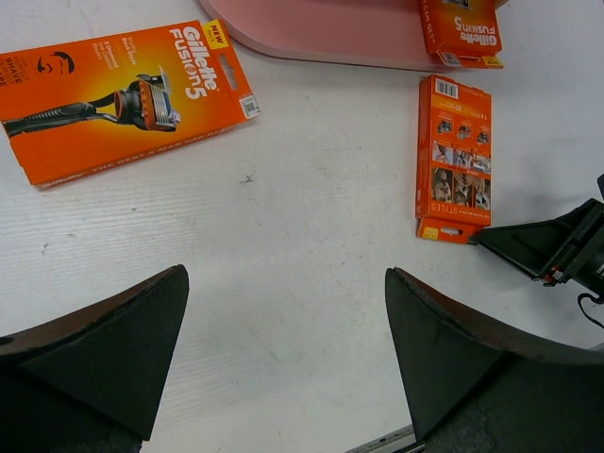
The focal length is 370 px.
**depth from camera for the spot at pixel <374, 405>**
15.5 inches.

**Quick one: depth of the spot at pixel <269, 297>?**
14.2 inches.

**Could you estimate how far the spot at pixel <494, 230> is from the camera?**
17.3 inches.

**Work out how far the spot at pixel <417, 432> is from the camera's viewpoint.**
4.3 inches.

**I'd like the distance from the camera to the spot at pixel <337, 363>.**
15.1 inches.

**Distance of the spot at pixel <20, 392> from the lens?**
2.4 inches.

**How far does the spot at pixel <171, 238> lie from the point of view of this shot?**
13.0 inches.

